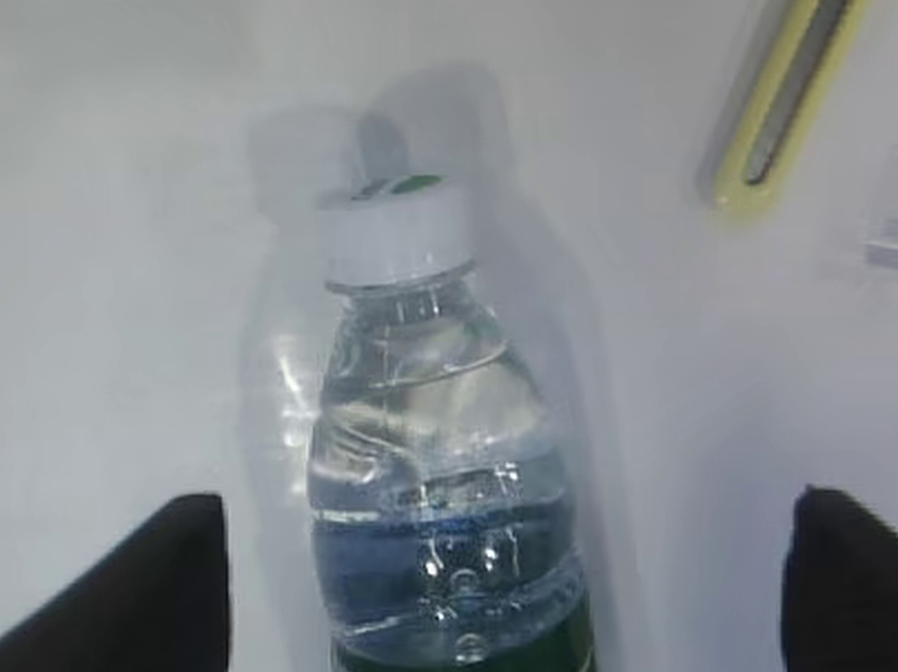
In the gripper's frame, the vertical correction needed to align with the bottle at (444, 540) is 5 cm down.
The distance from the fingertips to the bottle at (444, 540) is 11 cm.
